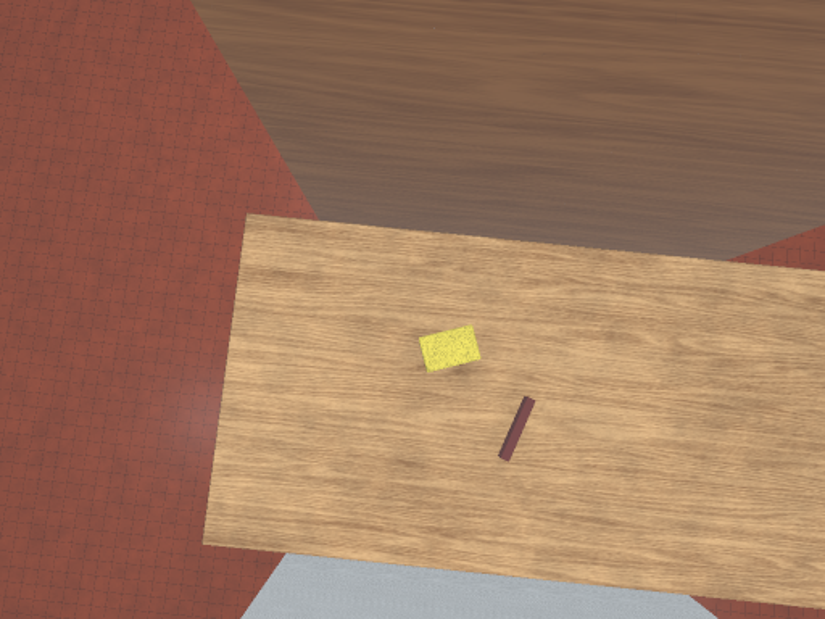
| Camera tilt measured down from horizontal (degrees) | 84° |
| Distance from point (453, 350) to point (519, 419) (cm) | 15.6 cm |
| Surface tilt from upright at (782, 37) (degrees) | 0° |
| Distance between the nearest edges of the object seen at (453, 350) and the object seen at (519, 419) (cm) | 9.9 cm |
